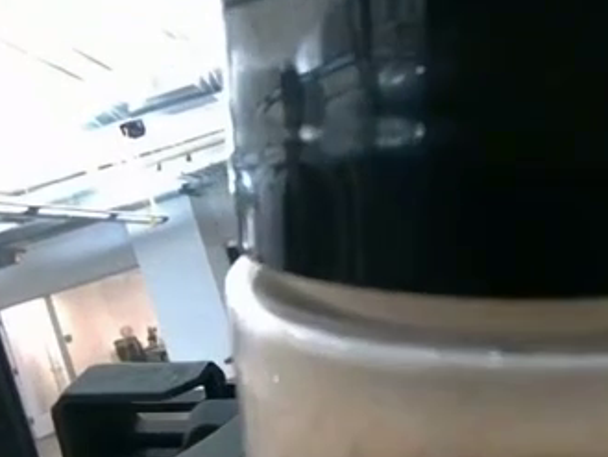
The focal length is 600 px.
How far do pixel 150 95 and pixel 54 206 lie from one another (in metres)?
0.997

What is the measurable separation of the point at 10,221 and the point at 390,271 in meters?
4.739

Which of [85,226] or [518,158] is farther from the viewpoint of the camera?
[85,226]

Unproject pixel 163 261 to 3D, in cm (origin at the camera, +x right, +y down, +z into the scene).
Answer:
(-97.3, 24.2, 444.6)

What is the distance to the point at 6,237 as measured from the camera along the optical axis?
434.4 cm

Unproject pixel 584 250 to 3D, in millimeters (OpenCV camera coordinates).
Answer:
(21, 2, 42)

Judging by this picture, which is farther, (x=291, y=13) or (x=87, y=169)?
(x=87, y=169)

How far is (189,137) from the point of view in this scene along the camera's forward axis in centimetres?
448.2

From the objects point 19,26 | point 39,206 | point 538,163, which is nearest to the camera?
point 538,163

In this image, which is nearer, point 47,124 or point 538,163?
point 538,163

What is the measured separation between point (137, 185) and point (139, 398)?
4.473 m

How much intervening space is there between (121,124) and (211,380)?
4.495m

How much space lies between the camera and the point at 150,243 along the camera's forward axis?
444.7 cm

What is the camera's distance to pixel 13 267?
14.261 feet

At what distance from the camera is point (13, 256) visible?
4.346 m

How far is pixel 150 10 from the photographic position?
12.024ft

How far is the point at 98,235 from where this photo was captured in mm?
4448

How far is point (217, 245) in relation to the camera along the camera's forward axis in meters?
4.504

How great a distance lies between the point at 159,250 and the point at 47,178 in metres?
0.860

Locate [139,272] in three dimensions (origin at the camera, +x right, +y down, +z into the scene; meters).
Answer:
(-1.150, 0.324, 4.496)

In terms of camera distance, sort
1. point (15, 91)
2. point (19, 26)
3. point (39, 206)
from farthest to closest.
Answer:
point (39, 206), point (15, 91), point (19, 26)

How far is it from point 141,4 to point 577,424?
3.879 meters

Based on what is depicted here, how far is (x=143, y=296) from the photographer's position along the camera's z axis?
14.695ft
